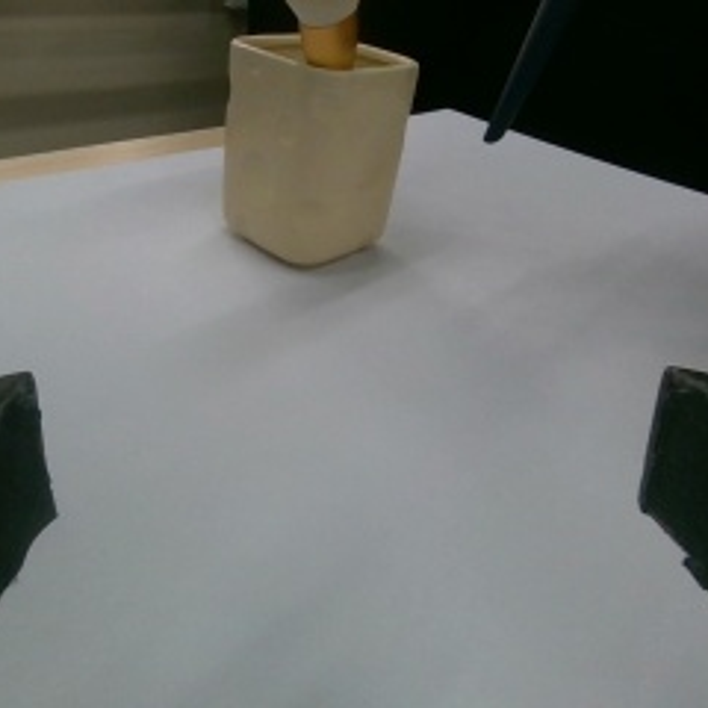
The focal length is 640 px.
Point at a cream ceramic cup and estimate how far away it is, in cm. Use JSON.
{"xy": [317, 119], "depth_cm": 31.2}
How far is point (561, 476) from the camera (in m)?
0.25
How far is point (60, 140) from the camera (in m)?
1.61
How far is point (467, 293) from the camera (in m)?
0.37
